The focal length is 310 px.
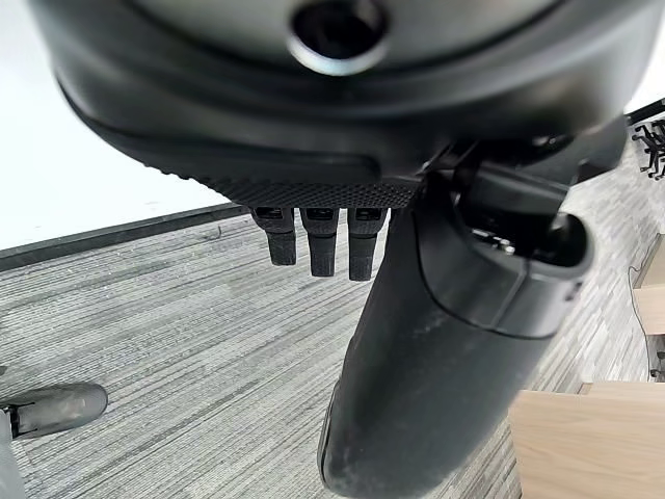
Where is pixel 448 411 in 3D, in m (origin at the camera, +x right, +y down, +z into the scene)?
(0.020, 0.030, 0.062)

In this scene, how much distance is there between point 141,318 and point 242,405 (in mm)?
243

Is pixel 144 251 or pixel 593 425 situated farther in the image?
pixel 593 425

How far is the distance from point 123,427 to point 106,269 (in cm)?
25.4

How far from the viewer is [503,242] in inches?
2.42

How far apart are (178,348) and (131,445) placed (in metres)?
0.16

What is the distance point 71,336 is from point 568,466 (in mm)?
1230

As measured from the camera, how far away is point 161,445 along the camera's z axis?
520mm

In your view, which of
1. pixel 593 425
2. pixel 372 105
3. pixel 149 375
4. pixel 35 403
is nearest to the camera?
pixel 372 105

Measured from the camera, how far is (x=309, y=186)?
73 millimetres

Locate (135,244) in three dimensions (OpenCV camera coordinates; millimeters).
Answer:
(-366, -30, 545)

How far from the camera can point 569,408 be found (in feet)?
2.93

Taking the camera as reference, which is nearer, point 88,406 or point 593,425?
point 88,406

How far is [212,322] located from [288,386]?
8.15 inches

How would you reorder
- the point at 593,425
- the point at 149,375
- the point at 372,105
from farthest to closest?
the point at 593,425, the point at 149,375, the point at 372,105

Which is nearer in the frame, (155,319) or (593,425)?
(155,319)

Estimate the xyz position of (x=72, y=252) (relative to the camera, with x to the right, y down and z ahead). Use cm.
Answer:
(-43.1, -1.5, 49.1)

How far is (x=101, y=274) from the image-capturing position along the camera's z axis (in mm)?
510

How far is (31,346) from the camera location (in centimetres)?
45.1

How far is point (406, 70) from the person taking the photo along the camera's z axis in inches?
1.71

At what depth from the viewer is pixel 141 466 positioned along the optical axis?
50.0 centimetres

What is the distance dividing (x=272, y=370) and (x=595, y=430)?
0.89 m

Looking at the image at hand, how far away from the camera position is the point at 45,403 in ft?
1.44
